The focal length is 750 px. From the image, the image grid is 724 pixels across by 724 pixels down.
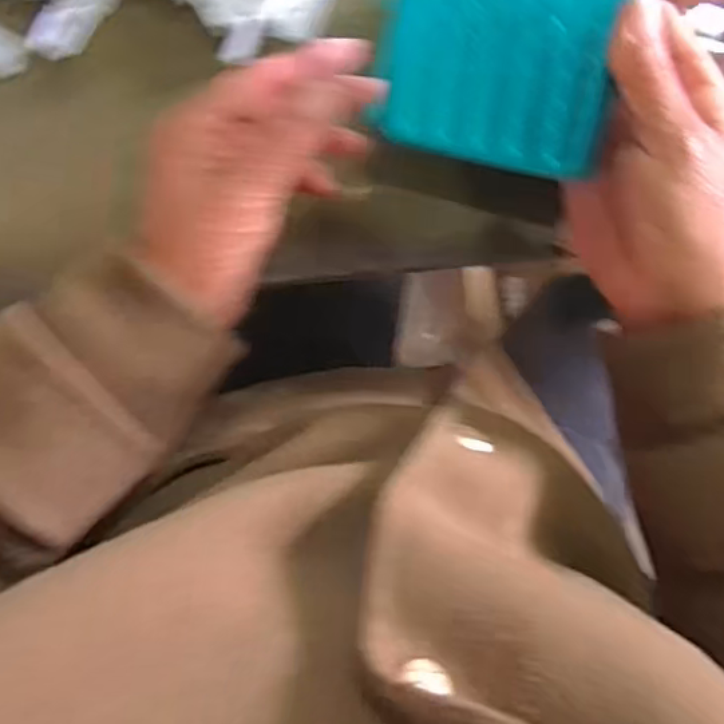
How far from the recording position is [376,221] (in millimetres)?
412

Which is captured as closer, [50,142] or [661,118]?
[661,118]

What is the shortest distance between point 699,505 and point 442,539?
12.0 cm

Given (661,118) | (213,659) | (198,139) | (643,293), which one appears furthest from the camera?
(198,139)

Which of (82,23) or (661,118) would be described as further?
(82,23)

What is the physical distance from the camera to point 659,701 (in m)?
0.21

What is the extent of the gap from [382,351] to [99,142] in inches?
11.81

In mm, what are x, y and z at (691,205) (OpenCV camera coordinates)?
(119, -56, 255)

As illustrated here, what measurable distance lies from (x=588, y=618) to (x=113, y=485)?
192 mm

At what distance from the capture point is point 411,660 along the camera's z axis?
0.23m

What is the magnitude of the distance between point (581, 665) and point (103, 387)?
0.20 meters

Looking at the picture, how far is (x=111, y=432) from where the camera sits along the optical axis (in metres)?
0.31

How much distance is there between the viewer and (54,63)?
42.5 centimetres

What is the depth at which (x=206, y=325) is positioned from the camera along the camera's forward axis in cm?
31.7

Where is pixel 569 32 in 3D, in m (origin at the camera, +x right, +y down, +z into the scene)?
(0.079, -0.125, 0.264)

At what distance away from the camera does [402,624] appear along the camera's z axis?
0.762 ft

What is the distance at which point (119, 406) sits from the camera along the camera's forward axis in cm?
30.8

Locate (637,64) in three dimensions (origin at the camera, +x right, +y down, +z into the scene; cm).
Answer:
(10.1, -10.9, 25.4)

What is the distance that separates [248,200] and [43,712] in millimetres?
182

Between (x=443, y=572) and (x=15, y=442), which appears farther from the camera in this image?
(x=15, y=442)

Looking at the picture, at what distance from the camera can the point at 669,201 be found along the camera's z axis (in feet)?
0.84

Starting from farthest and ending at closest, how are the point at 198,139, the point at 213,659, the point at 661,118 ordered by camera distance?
the point at 198,139 > the point at 661,118 > the point at 213,659

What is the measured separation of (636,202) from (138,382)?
206 mm
